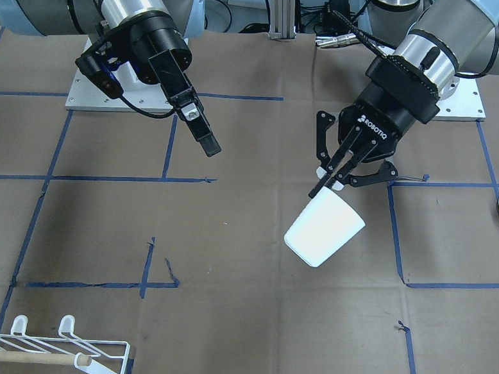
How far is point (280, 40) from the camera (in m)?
1.18
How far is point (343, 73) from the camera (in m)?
1.12
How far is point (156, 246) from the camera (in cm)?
88.3
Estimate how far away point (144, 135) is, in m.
1.02
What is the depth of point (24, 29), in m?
0.66
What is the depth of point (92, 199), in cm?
93.2
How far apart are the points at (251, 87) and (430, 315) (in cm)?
68.2
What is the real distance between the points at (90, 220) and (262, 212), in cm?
34.6
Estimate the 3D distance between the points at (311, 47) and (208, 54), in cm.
26.8
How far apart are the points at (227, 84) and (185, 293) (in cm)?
54.3
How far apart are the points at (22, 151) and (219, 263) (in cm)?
52.4
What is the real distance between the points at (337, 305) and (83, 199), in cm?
56.7
